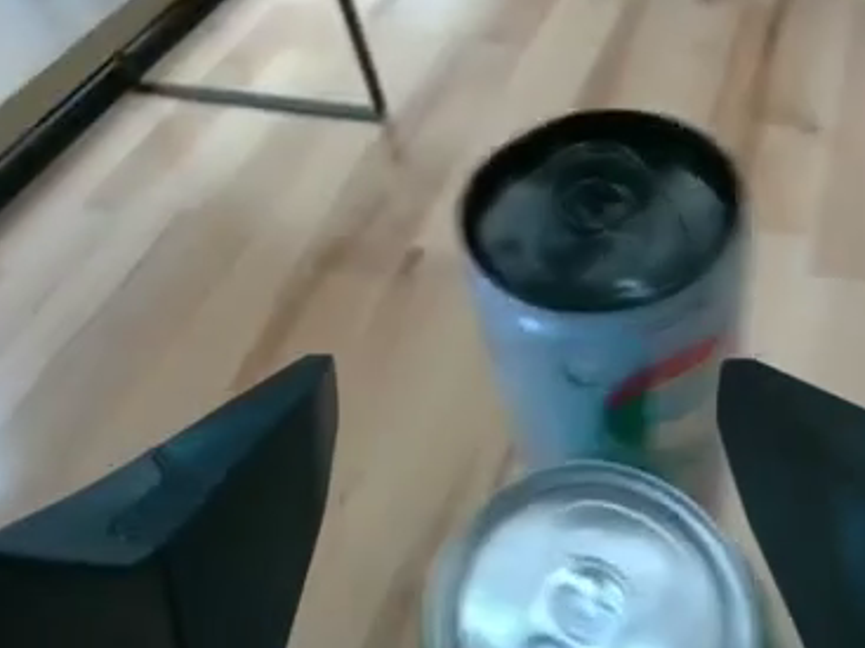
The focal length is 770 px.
Prompt: Work out how much the end effector should move sideways and vertically to point at the silver-topped can near (x=590, y=585). In cm, please. A rough figure will do.
Response: Right by 1 centimetre, down by 4 centimetres

